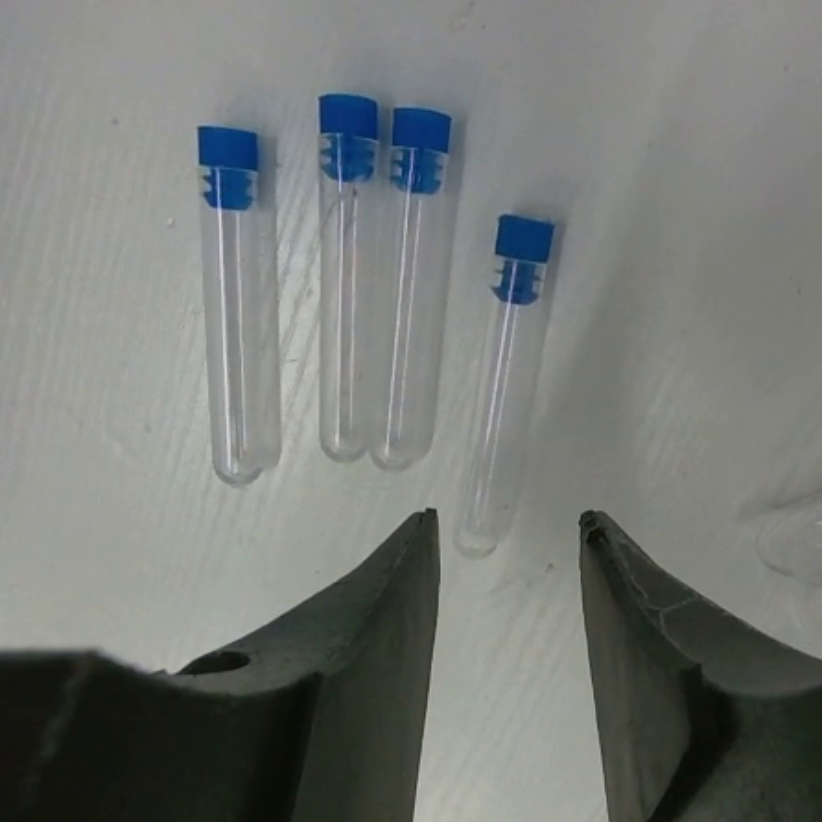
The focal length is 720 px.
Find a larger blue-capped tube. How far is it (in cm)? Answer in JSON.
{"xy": [347, 118], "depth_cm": 15.5}
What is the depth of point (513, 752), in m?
0.208
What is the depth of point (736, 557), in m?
0.191
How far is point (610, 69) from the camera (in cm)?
16.0
